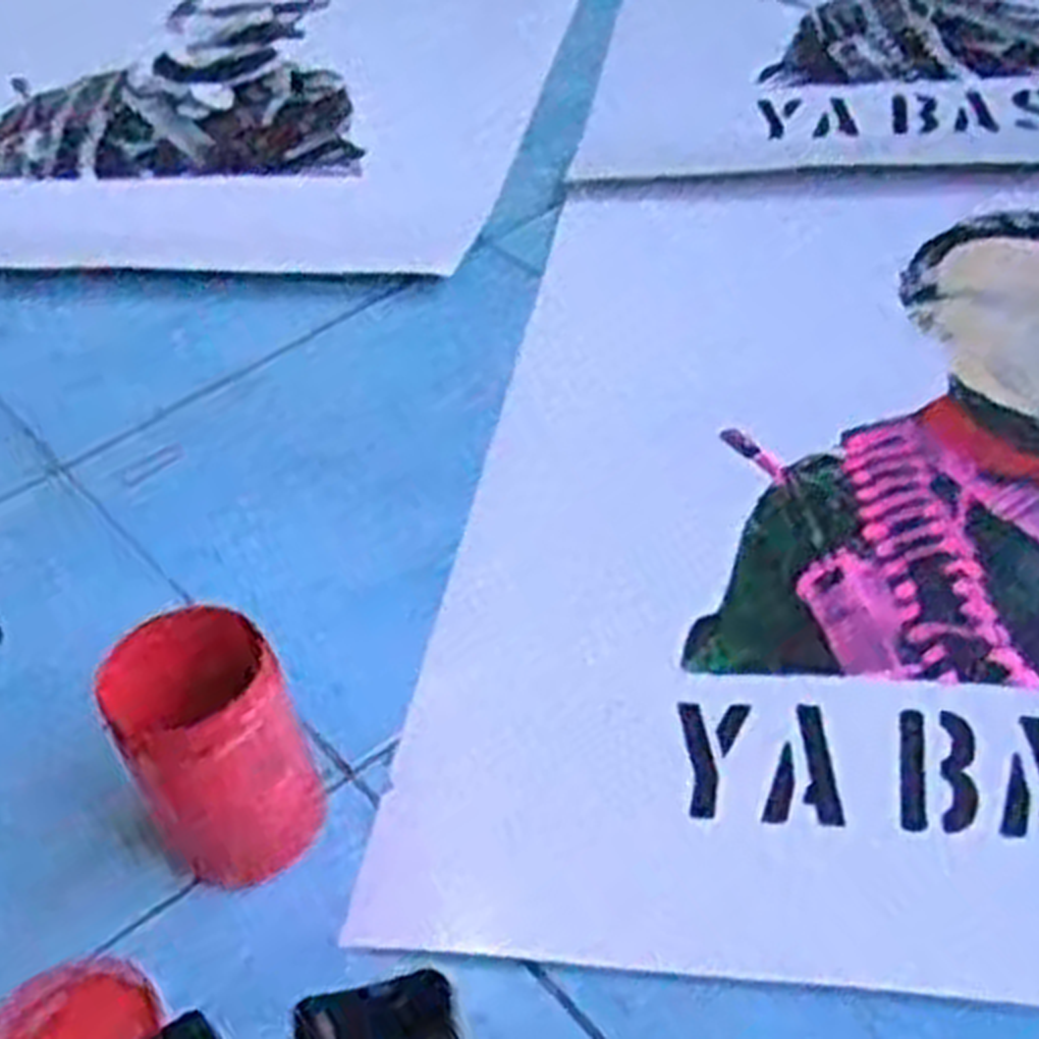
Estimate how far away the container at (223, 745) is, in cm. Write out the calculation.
Opposite edges: (154, 615), (282, 872)
Actual size ≈ 15.0 cm
Size in the image = √((282 − 154)² + (872 − 615)²) = 287 px
Focal length ≈ 1420 px
Depth = focal length × actual size ÷ size in the image = 1420 × 15.0 ÷ 287 = 74.2 cm
